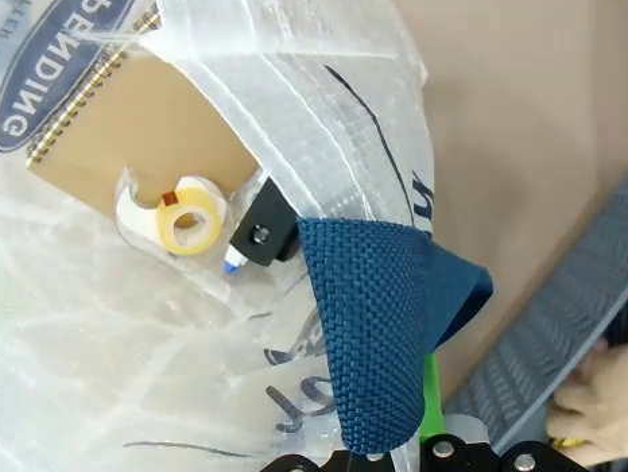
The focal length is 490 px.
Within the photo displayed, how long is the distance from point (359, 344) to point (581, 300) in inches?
9.06

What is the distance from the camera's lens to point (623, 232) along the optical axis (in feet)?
0.893

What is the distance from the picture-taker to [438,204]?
1.181 ft

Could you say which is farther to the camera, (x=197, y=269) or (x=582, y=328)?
(x=197, y=269)

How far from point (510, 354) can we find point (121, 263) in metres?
0.301

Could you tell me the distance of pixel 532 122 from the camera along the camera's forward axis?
1.123ft

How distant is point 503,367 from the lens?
0.313m

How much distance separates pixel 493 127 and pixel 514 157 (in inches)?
1.08

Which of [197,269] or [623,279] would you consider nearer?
[623,279]

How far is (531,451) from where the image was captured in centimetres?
9.0

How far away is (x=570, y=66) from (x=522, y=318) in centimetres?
20.4

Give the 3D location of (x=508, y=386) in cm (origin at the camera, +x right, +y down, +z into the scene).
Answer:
(12.3, 9.5, 28.3)

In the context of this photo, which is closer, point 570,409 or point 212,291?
point 570,409

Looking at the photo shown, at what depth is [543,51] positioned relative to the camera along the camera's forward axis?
334 mm

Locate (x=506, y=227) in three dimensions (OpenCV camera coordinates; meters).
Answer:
(0.147, -0.008, 0.355)

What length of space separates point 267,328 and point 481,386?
16.5 cm

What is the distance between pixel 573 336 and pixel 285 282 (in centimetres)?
20.3

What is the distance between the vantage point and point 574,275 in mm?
306

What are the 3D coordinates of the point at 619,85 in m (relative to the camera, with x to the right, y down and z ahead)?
(0.242, -0.128, 0.328)

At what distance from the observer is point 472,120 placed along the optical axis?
0.349 m

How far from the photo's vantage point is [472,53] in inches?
13.45
